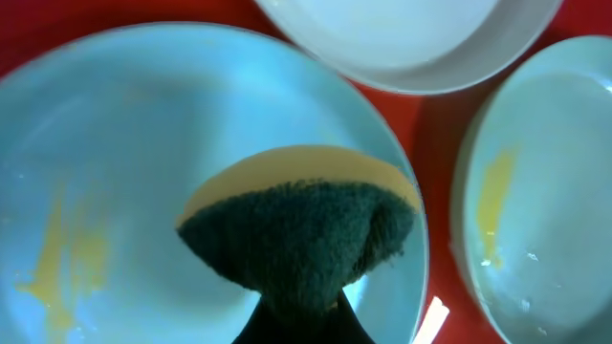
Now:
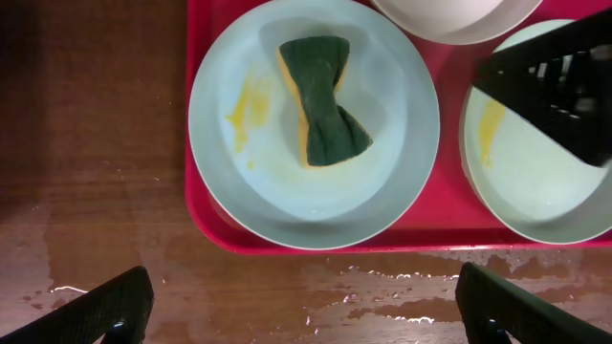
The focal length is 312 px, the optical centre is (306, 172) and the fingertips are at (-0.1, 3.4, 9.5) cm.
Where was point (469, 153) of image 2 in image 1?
[469, 249]
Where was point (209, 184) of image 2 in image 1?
out of view
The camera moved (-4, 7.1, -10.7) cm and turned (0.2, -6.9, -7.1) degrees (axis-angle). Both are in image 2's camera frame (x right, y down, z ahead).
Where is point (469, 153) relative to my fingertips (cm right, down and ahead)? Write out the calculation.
Match in image 1: (469, 249)
Lens distortion: small
Corrected for the turn = (469, 249) rotated by (-0.2, 6.9, 7.1) degrees = (508, 279)
Disparity in y = 279 − 153 = 126 px
Pixels from centre = 279 − 172 = 107 px
Depth = (focal length × move down − pixels from centre × move ahead) ÷ disparity = (312 × 7.1 − 107 × (-10.7)) ÷ 126 = (2215.2 − (-1144.9)) ÷ 126 = 3360.1 ÷ 126 = 26.7 cm
Right of the camera ≈ 14.1 cm
Down from the camera ≈ -1.7 cm
From the fingertips = (right, down, depth) − fingertips = (14.1, -1.7, 26.7) − (-0.1, 3.4, 9.5) = (14.2, -5.1, 17.2) cm
Would the fingertips close on that exact spot? no
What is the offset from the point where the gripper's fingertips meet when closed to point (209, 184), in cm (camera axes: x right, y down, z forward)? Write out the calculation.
Match in image 1: out of view, so can't triangulate
Depth ≈ 21.8 cm
Right of the camera = (x − centre x) × depth ÷ focal length = (209 − 306) × 21.8 ÷ 312 = -6.8 cm
Down from the camera = (y − centre y) × depth ÷ focal length = (184 − 172) × 21.8 ÷ 312 = 0.8 cm
From the fingertips = (right, down, depth) − fingertips = (-6.8, 0.8, 21.8) − (-0.1, 3.4, 9.5) = (-6.7, -2.6, 12.3) cm
Would the fingertips close on that exact spot? no
